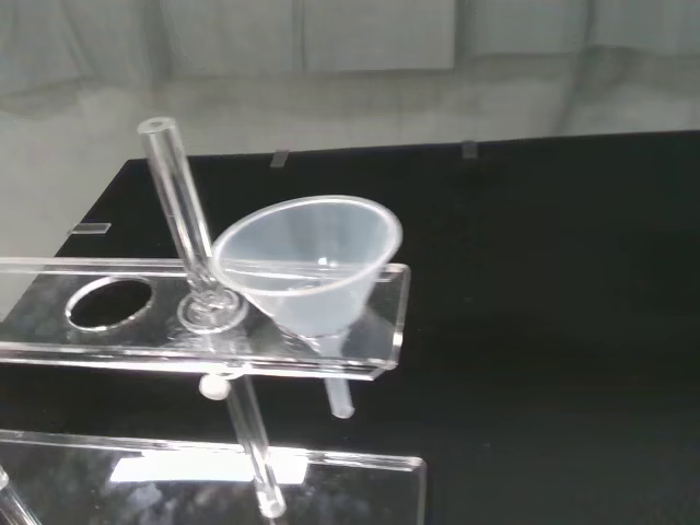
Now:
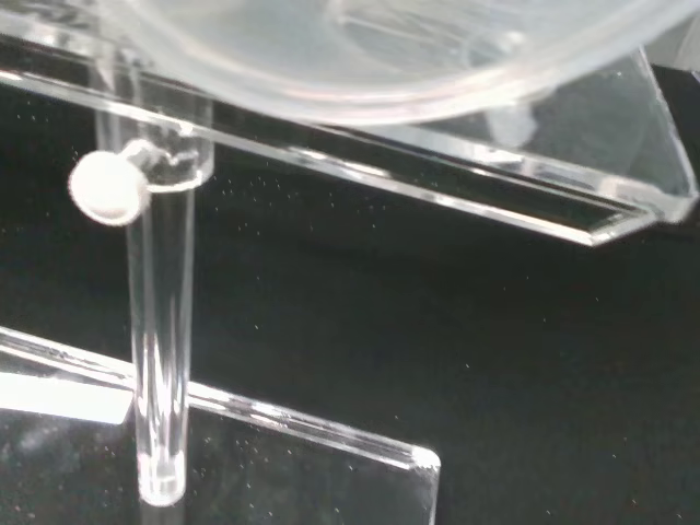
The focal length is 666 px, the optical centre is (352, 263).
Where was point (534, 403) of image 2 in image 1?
[534, 469]
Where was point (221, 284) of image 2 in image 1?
[321, 413]
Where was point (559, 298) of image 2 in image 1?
[561, 382]
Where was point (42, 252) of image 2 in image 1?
[213, 409]
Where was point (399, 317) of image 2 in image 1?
[440, 418]
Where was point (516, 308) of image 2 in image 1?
[527, 397]
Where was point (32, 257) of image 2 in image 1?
[208, 414]
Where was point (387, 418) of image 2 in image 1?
[431, 493]
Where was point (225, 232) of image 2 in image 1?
hidden
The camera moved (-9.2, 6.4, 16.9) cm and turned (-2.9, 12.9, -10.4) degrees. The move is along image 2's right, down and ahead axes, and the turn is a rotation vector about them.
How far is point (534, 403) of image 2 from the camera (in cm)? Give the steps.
In image 1: (534, 469)
Lens distortion: small
With the camera's turn undone = (534, 469) rotated by (2.9, -12.9, 10.4) degrees = (344, 442)
Parallax in x = 344 - 534 = -190 px
Pixels from centre = 344 - 352 = -8 px
Depth = (focal length · move right - pixels from centre · move ahead) / parallax = (666 · (-9.2) - (-8) · 16.9) / (-190) = (-6127.2 - (-135.2)) / (-190) = -5992 / (-190) = 31.5 cm
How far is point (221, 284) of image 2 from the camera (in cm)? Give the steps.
In image 1: (321, 413)
Lens distortion: small
With the camera's turn undone = (321, 413) rotated by (2.9, -12.9, 10.4) degrees = (144, 361)
Parallax in x = 144 - 221 = -77 px
Pixels from centre = 144 - 352 = -208 px
Depth = (focal length · move right - pixels from centre · move ahead) / parallax = (666 · (-9.2) - (-208) · 16.9) / (-77) = (-6127.2 - (-3515.2)) / (-77) = -2612 / (-77) = 33.9 cm
